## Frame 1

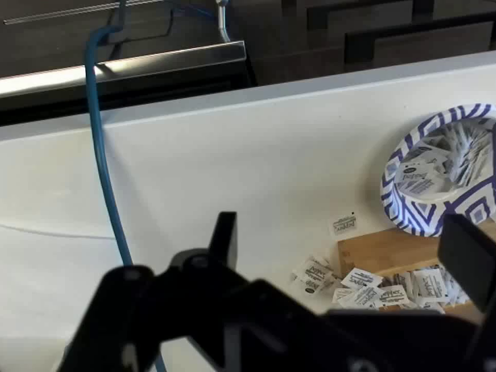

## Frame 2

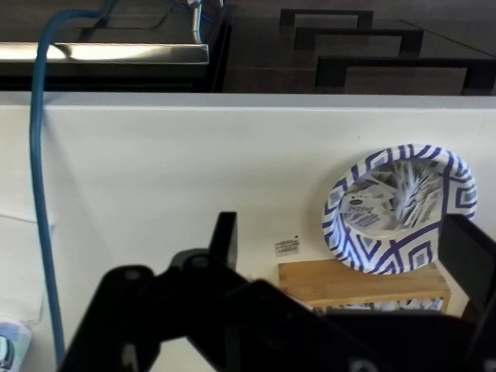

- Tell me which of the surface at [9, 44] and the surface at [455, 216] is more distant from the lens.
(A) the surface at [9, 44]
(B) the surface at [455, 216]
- (A) the surface at [9, 44]
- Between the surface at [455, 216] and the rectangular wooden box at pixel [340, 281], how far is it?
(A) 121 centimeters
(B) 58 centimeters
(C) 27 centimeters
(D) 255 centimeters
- (C) 27 centimeters
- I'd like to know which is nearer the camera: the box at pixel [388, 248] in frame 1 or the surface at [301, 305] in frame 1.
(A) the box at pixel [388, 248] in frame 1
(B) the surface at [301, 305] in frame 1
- (B) the surface at [301, 305] in frame 1
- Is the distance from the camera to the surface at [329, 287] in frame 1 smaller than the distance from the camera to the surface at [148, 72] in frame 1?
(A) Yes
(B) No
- (B) No
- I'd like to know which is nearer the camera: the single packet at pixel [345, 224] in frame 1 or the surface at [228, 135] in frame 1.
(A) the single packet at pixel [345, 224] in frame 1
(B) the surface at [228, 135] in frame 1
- (B) the surface at [228, 135] in frame 1
